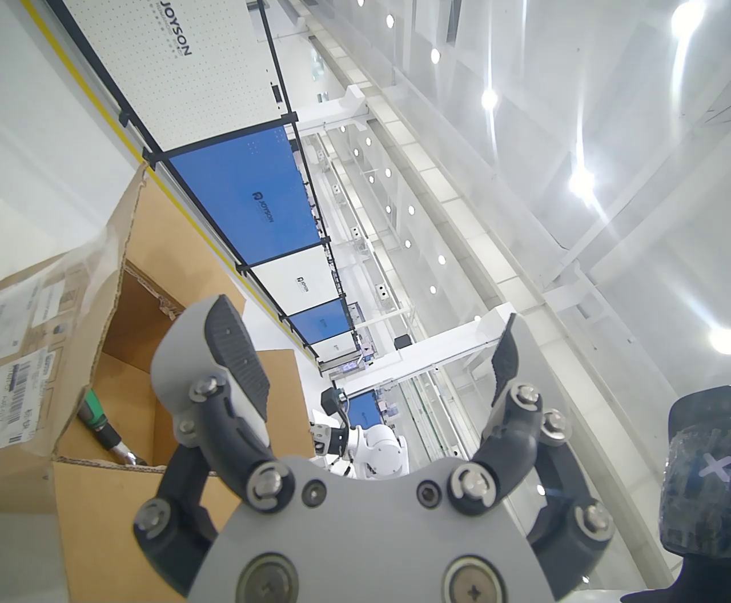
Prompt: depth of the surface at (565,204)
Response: Looks like 4756 millimeters.

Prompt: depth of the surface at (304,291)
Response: Looks like 4249 millimeters.

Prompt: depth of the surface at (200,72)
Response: Looks like 1714 millimeters.

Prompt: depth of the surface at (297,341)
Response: Looks like 5381 millimeters.

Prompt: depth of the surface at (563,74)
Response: Looks like 3931 millimeters.

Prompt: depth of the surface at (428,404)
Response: Looks like 7819 millimeters.

